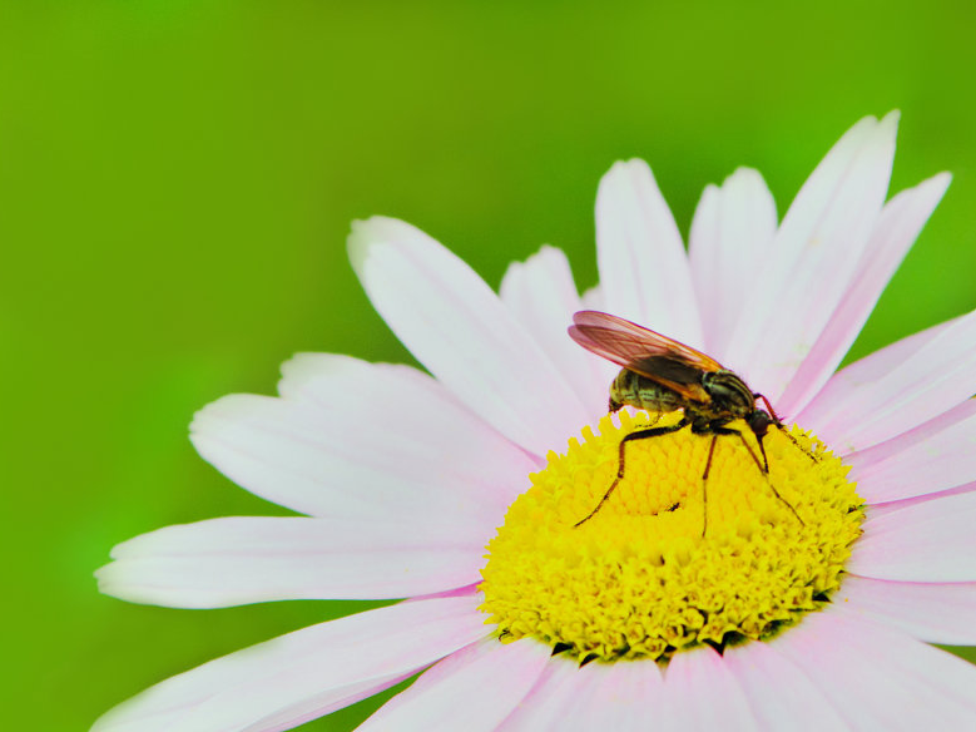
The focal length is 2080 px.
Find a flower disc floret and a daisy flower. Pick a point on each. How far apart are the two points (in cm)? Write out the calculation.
Flower disc floret: pixel (670, 543), depth ≈ 10.9 cm
Daisy flower: pixel (673, 573), depth ≈ 10.7 cm
Gap across the image ≈ 0.2 cm
Depth gap = 10.9 − 10.7 = 0.2 cm
Distance = √(gap across the image² + depth gap²) = √(0.2² + 0.2²) = 0.3 cm
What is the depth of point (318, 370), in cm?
13.3
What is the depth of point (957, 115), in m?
0.157
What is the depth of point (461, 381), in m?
0.130
